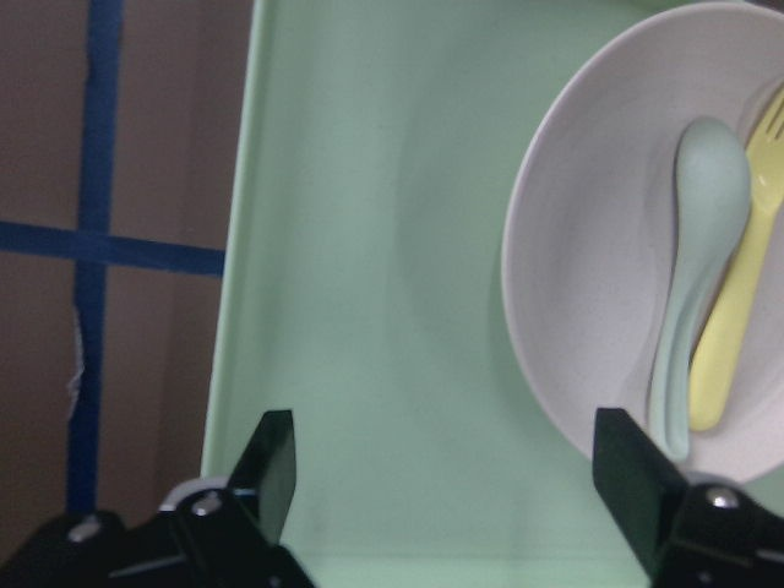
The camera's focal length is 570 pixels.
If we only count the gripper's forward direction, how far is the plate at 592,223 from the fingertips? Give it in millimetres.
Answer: 76
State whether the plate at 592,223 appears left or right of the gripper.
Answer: right
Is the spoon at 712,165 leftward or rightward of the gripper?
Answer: right
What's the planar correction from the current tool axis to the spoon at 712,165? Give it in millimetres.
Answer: 105 right / 73 up
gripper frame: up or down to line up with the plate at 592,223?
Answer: up
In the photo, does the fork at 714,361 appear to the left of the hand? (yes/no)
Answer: no
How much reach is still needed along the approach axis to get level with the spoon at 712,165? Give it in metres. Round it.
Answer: 0.08
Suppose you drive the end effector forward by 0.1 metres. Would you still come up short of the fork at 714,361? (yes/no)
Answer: no
